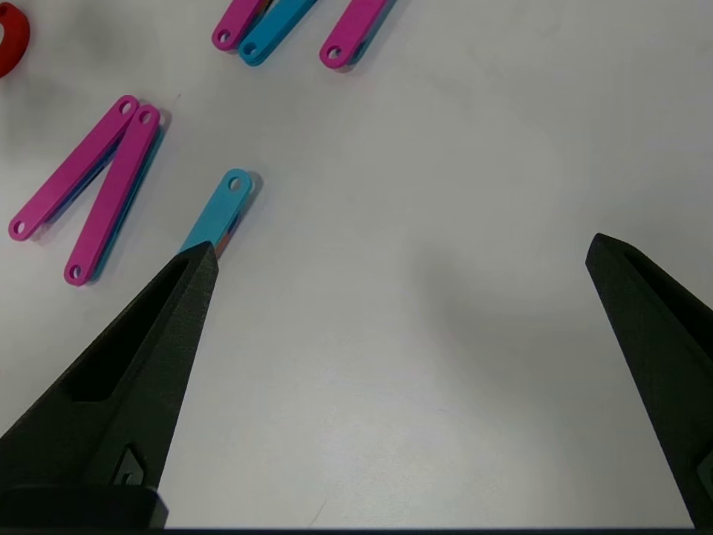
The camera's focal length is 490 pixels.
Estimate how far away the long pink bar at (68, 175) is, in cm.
33.9
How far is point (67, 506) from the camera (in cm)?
6.1
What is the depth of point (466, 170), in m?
0.270
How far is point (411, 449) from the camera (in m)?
0.246
